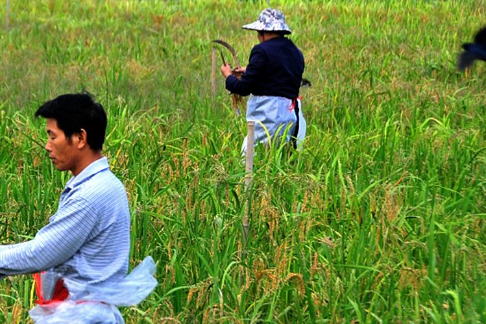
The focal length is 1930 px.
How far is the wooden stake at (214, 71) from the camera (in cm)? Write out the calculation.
Edges: (214, 47), (213, 96)
Real span ≈ 38.2 cm
Apparent span = √((214 - 213)² + (96 - 47)²) = 49 px
Depth = focal length · real span / apparent span = 1930 · 38.2 / 49 = 1504.6 cm
